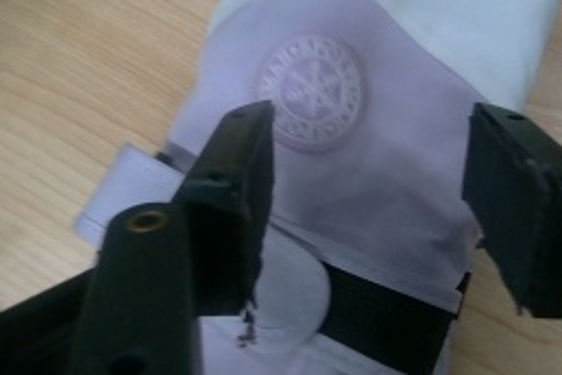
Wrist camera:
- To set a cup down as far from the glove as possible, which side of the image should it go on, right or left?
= left
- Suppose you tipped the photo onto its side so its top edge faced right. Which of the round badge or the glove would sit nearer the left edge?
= the round badge
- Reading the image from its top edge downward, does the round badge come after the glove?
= yes
